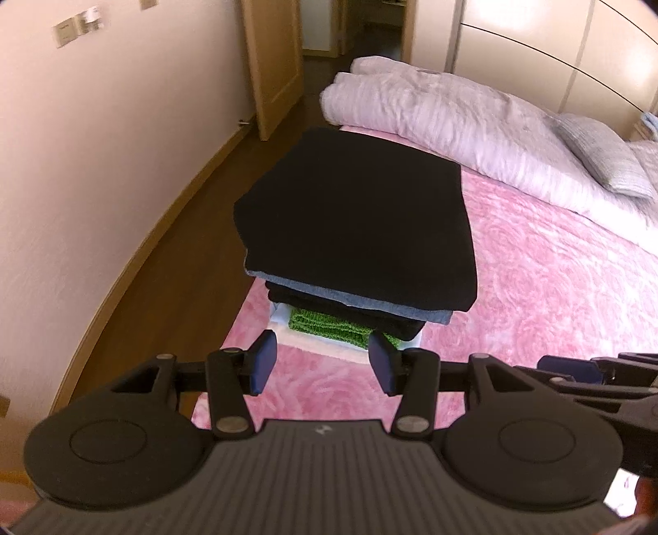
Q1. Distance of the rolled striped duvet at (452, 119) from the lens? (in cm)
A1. 72.4 cm, roughly.

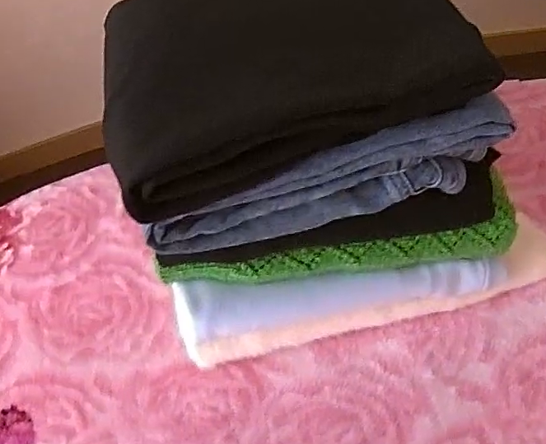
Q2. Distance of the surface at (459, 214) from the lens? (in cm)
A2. 42.8 cm, roughly.

